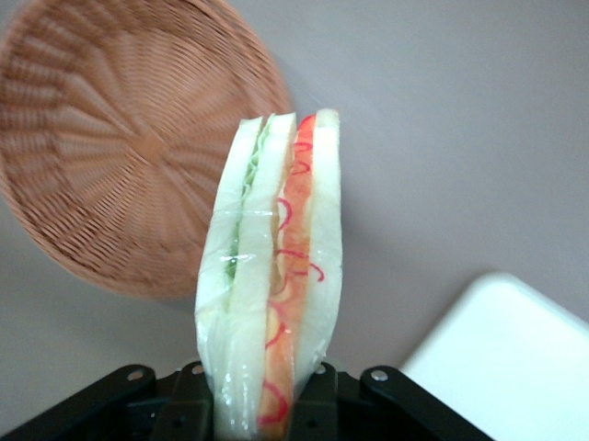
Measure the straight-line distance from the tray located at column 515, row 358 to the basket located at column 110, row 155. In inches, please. 19.2
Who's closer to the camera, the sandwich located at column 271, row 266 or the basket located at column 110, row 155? sandwich
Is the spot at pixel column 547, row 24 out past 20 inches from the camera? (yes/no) No
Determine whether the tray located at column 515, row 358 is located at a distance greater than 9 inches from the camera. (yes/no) Yes
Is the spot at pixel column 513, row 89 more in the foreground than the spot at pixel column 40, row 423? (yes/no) No
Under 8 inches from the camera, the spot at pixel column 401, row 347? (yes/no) No
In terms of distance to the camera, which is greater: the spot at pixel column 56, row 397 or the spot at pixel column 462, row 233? spot at pixel column 56, row 397
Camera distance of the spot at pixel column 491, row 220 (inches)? 14.3
